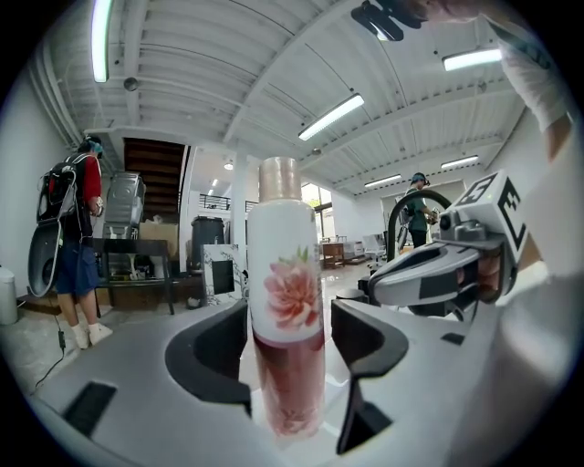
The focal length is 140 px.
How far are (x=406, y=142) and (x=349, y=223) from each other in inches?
152.03

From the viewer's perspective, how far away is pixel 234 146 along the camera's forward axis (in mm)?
2388

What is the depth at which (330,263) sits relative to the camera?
163.13 inches

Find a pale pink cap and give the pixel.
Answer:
(280, 180)

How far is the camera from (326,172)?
13.340ft

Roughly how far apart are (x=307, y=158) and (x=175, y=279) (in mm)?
3743

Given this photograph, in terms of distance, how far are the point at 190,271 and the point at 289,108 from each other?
127.06 inches

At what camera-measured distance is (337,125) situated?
219.0 cm

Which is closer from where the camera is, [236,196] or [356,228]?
[236,196]

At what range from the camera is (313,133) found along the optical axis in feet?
6.70

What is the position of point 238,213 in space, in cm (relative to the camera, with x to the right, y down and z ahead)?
(-95.1, -36.0, 235.0)

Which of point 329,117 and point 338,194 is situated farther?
point 338,194

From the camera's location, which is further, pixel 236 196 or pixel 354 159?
pixel 354 159

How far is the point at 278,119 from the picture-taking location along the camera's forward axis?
2061 millimetres

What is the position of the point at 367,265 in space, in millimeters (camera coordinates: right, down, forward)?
(2349, 998, 3942)

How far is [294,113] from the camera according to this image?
193.1 cm

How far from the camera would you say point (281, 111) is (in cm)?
188.1

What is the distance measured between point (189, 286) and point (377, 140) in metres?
4.64
